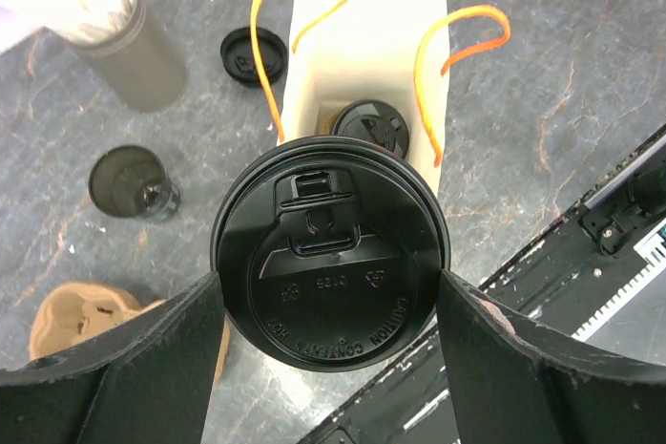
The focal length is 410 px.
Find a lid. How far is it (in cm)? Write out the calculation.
Position in the image: (330, 243)
Edges: (291, 365), (365, 142)
Size in the image = √((365 - 291)² + (365 - 142)²) = 235 px
Actual size ≈ 8.5 cm
Depth = focal length · actual size / size in the image = 410 · 8.5 / 235 = 14.8 cm
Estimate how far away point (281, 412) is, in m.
0.51
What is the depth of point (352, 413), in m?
0.51
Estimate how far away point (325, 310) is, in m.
0.15
